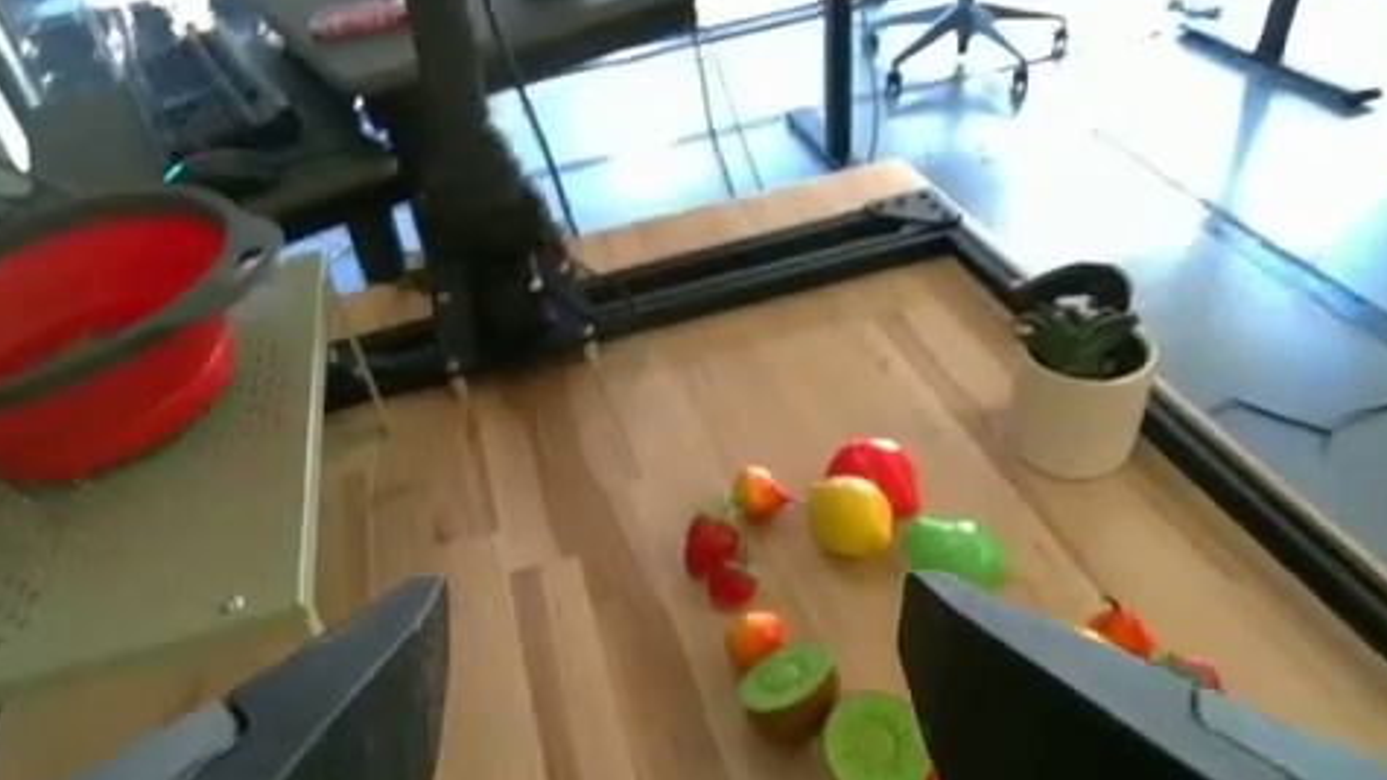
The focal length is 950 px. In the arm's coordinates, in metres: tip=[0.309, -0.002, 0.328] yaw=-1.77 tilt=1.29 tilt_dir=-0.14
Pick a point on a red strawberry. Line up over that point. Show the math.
Red strawberry: pixel (731, 579)
Where the gripper would land: below the image
Gap right in the image ≈ 0.001 m
Gap up in the image ≈ 0.305 m
Image right, in the arm's axes = (cos(yaw), sin(yaw)) = (cos(-1.77), sin(-1.77)) = (-0.198, -0.980)
Image up, in the arm's axes = (-sin(yaw), cos(yaw)) = (0.980, -0.198)
Move = gap right * image right + gap up * image up = 0.001 * (-0.198, -0.980) + 0.305 * (0.980, -0.198) = (0.299, -0.061) m
Goal = tip + move = (0.309, -0.002) + (0.299, -0.061) = (0.608, -0.063) m
Distance to move = sqrt(0.299^2 + (-0.061)^2) = 0.305 m
Lined up to begin with (within 0.02 m)? 0.305 >= 0.02, so no
